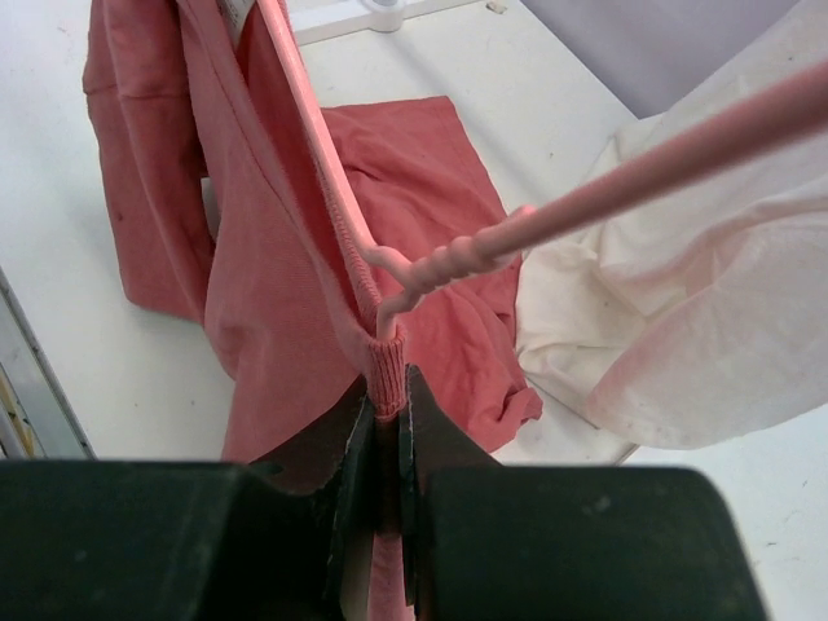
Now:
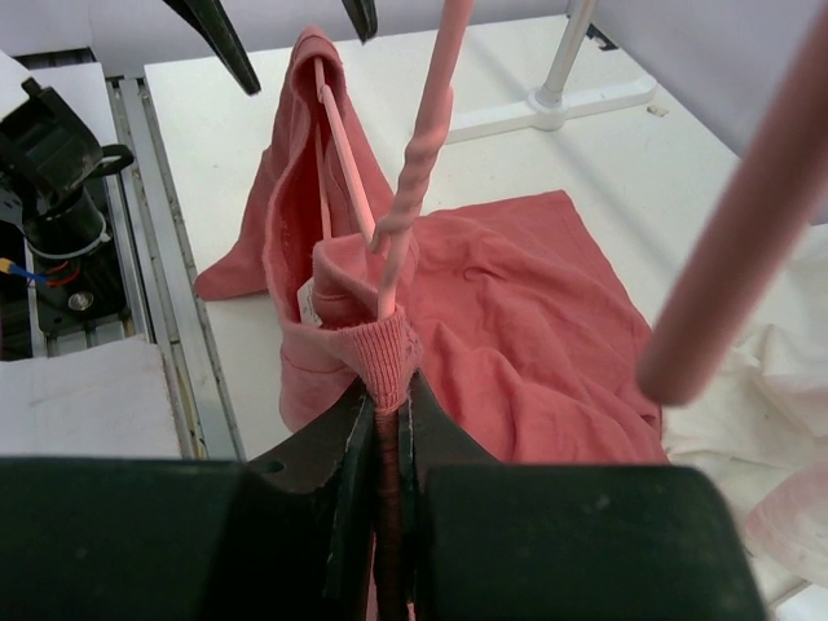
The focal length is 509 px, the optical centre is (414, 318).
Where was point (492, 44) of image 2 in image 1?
out of view
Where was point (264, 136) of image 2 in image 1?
[44, 48]
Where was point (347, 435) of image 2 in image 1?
on the gripper
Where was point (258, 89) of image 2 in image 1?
moved
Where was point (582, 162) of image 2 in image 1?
[425, 66]
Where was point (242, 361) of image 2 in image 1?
[62, 325]
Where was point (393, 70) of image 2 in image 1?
out of view
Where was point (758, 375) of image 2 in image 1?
[597, 267]
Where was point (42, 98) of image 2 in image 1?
moved
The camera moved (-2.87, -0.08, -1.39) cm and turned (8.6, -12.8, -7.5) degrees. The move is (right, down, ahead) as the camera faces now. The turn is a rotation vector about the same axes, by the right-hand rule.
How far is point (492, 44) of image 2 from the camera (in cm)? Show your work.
Same point in image 1: out of view, so can't triangulate
Depth by eye ≈ 76.4 cm
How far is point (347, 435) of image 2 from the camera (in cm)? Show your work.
Same point in image 1: it moves with the camera, so can't triangulate
Depth by eye ≈ 9.2 cm
